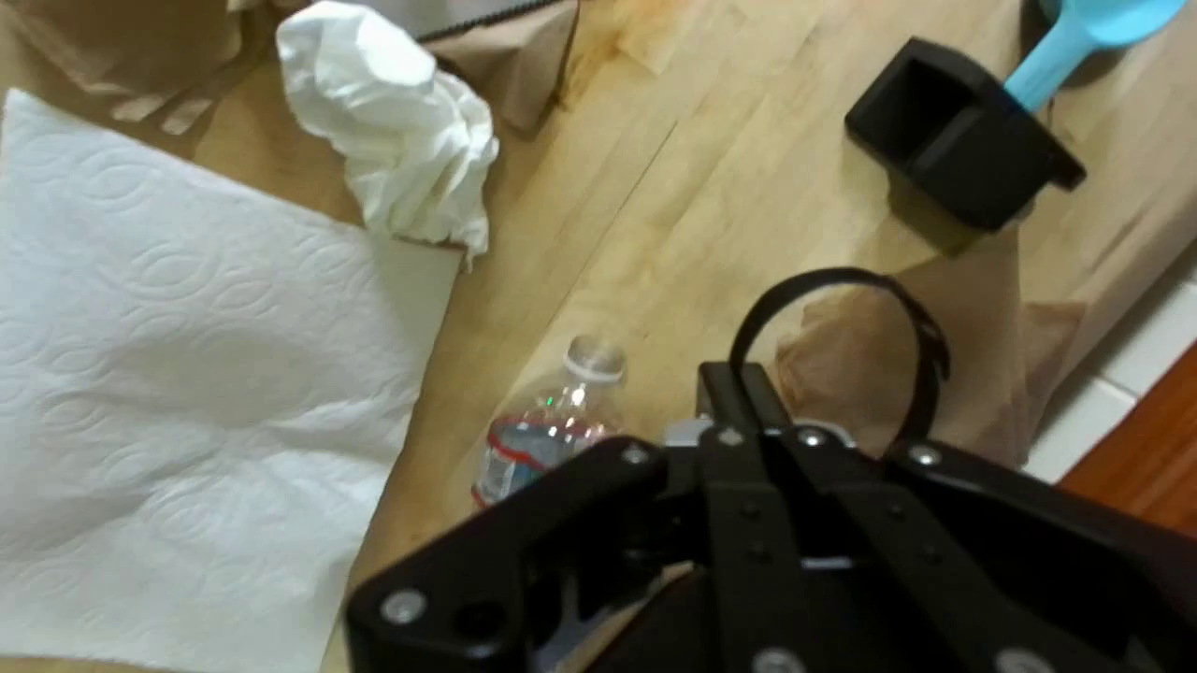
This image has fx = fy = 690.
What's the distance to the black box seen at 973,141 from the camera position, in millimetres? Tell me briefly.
The black box seen at 973,141 has a depth from the camera of 289mm.
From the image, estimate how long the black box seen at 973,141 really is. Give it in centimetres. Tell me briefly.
The longest measurement of the black box seen at 973,141 is around 8.9cm.
